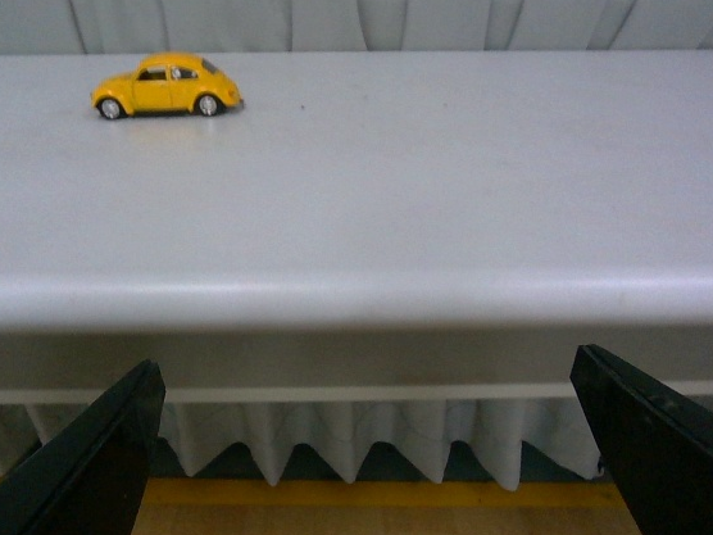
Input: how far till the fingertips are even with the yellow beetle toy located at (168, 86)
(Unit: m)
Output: 0.350 m from the fingertips.
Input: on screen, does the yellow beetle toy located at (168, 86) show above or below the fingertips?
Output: In the picture, the yellow beetle toy located at (168, 86) is above the fingertips.
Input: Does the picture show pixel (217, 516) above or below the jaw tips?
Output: Pixel (217, 516) appears below the jaw tips in the picture.
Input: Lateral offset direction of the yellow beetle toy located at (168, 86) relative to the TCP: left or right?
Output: It's left for the yellow beetle toy located at (168, 86).
